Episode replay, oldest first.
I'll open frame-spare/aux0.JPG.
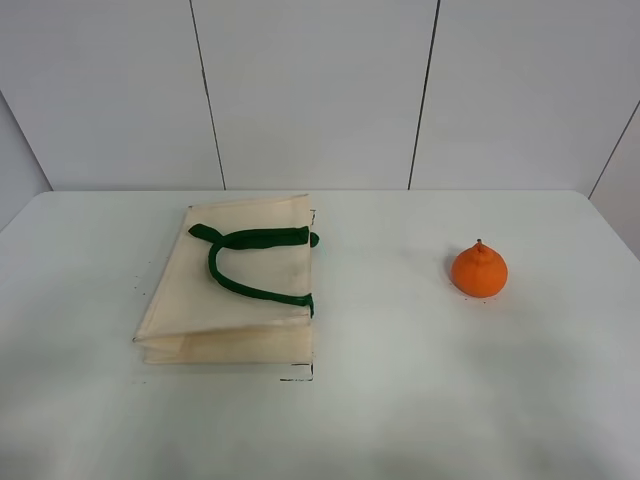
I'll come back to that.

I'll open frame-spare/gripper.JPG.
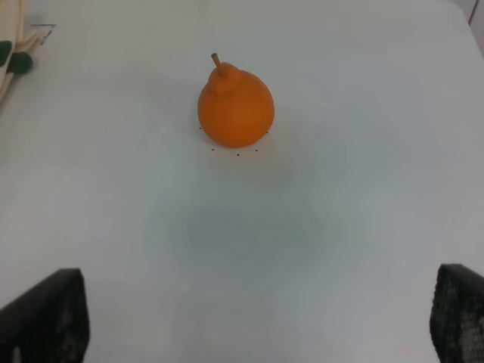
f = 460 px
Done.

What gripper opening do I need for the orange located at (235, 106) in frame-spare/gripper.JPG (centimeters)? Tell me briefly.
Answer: 7.0 centimeters wide.
